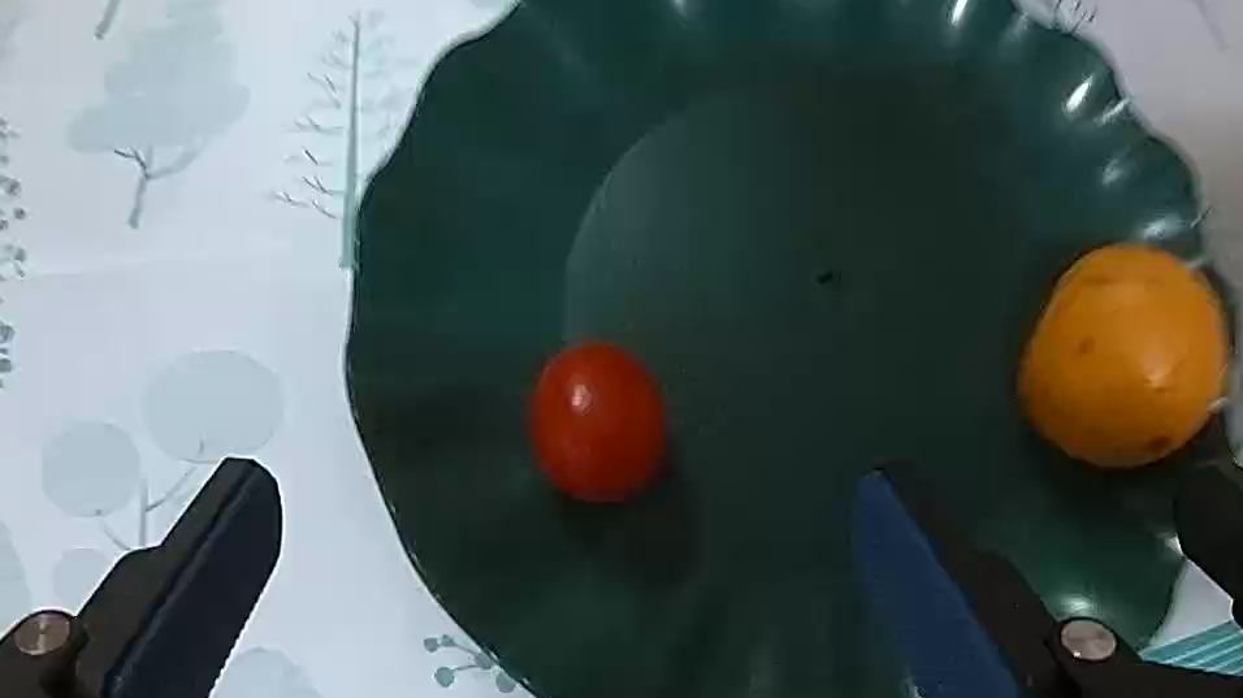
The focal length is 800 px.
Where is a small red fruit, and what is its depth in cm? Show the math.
Location: (594, 399)
Edges: (597, 341), (597, 502)
Apparent span = 502 − 341 = 161 px
Physical span ≈ 3.5 cm
Distance = focal length × physical span ÷ apparent span = 800 × 3.5 ÷ 161 = 17.4 cm
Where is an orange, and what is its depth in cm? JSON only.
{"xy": [1121, 376], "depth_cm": 14.6}
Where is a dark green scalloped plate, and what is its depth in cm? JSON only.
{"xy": [804, 165], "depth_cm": 21.8}
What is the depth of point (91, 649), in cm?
6.6
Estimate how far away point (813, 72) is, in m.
0.231
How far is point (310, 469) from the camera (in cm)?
19.8
